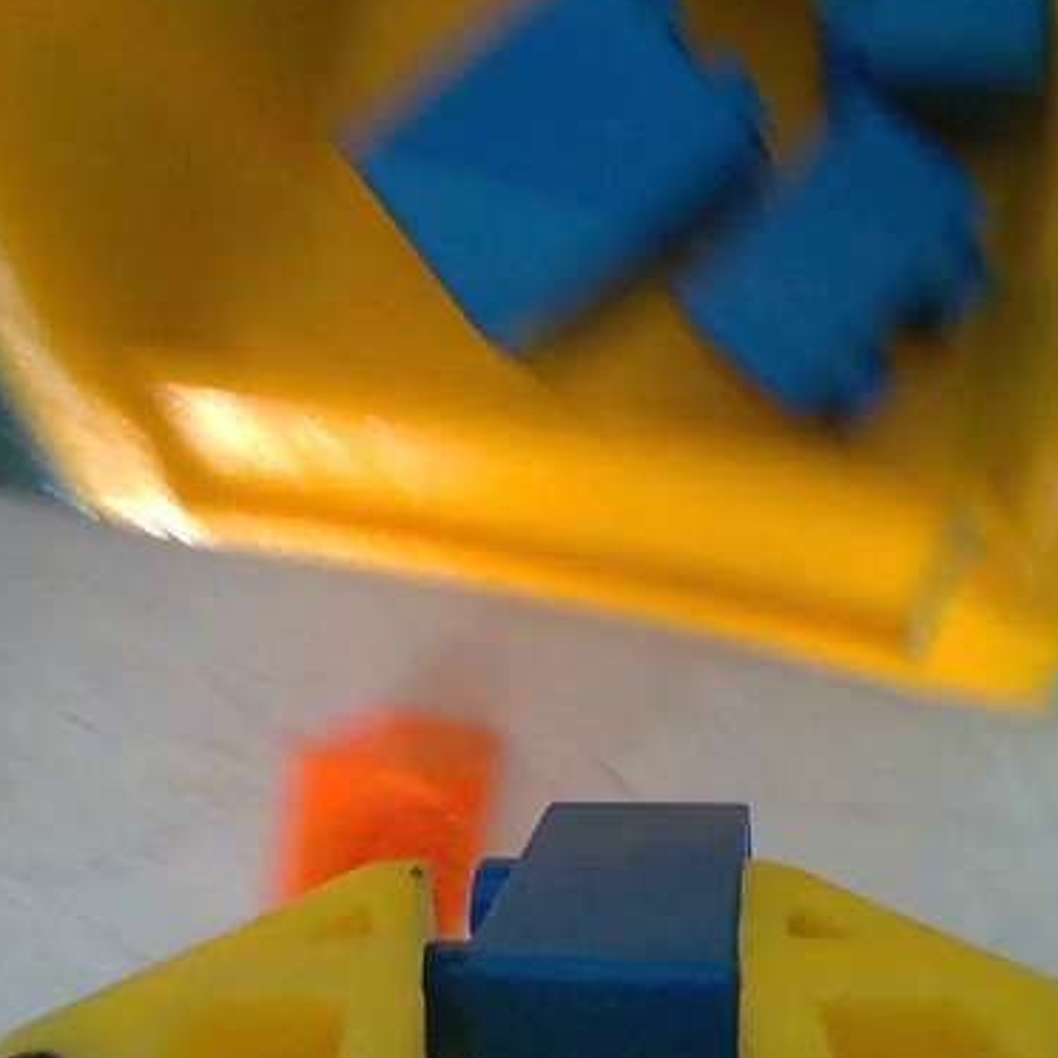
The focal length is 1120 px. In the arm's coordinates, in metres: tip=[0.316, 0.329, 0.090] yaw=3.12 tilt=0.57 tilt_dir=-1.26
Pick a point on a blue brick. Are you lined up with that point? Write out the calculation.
Blue brick: at (607, 917)
Where the gripper would land: (581, 931)
Offset right in the picture ≈ 0.004 m
Offset up in the picture ≈ 0.005 m
Picture right, in the arm's axes = (cos(yaw), sin(yaw)) = (cos(3.12), sin(3.12)) = (-1.000, 0.022)
Picture up, in the arm's axes = (-sin(yaw), cos(yaw)) = (-0.022, -1.000)
Move = offset right × picture right + offset up × picture up = 0.004 × (-1.000, 0.022) + 0.005 × (-0.022, -1.000) = (-0.004, -0.005) m
Goal = tip + move = (0.316, 0.329) + (-0.004, -0.005) = (0.312, 0.324) m
Distance to move = √((-0.004)² + (-0.005)²) = 0.006 m
Lined up (within 0.02 m)? 0.006 < 0.02, so yes
